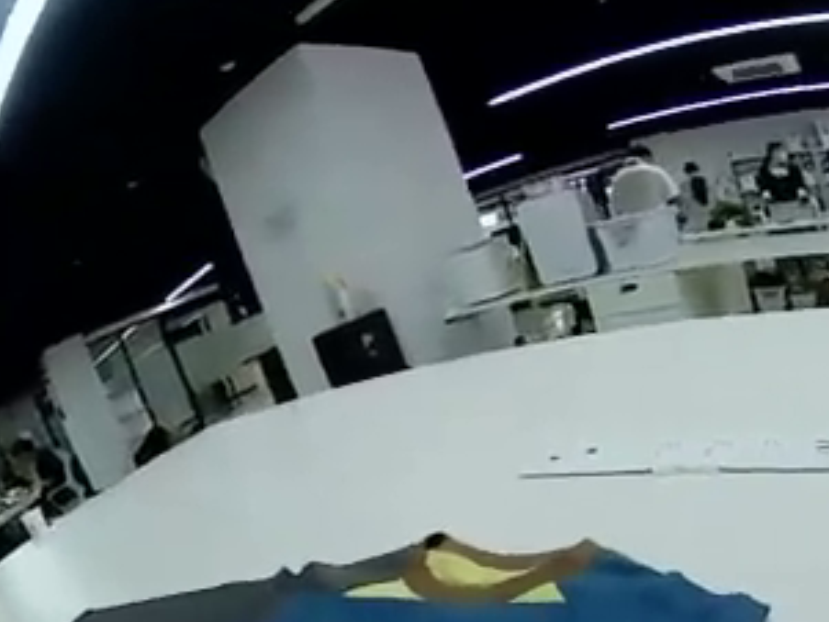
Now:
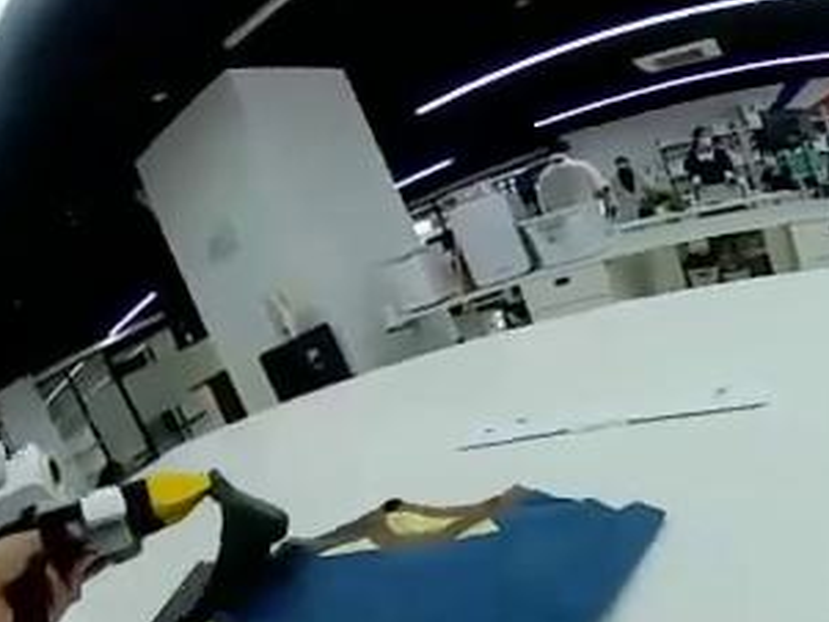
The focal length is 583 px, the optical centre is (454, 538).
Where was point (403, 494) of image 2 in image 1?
[450, 527]
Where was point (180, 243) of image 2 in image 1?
[240, 216]
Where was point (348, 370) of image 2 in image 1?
[403, 360]
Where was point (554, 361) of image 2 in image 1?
[625, 382]
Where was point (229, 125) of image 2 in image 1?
[297, 101]
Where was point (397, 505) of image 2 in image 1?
[442, 541]
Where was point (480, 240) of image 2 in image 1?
[548, 238]
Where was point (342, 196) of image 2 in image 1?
[408, 182]
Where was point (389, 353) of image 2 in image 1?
[446, 347]
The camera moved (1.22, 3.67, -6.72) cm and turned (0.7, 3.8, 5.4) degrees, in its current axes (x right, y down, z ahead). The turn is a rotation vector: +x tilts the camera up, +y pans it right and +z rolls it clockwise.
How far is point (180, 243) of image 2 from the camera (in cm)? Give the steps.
Match in image 1: (240, 216)
Lens distortion: too large to triangulate
Depth: about 272.0 cm
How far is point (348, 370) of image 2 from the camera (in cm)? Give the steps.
Match in image 1: (403, 360)
Lens distortion: small
Corrected for the turn = (403, 360) rotated by (-0.7, -3.8, -5.4) degrees = (348, 374)
Disparity in y = 374 - 370 = 4 px, too small to triangulate
Depth: about 267.0 cm
